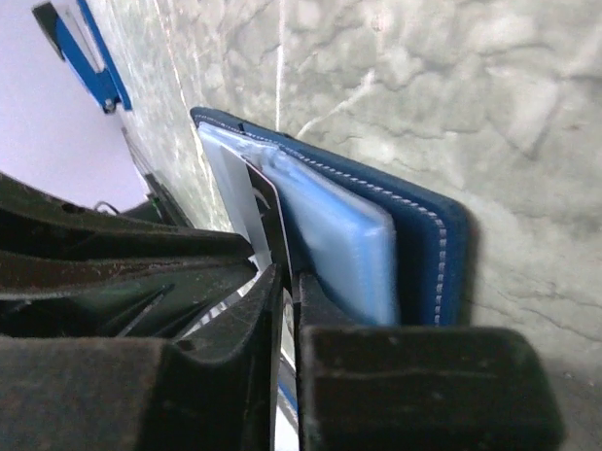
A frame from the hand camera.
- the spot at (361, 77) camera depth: 8.6cm
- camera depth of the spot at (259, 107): 14.1cm
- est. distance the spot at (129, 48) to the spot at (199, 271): 25.5cm
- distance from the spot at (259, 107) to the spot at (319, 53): 4.9cm
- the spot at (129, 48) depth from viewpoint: 32.6cm
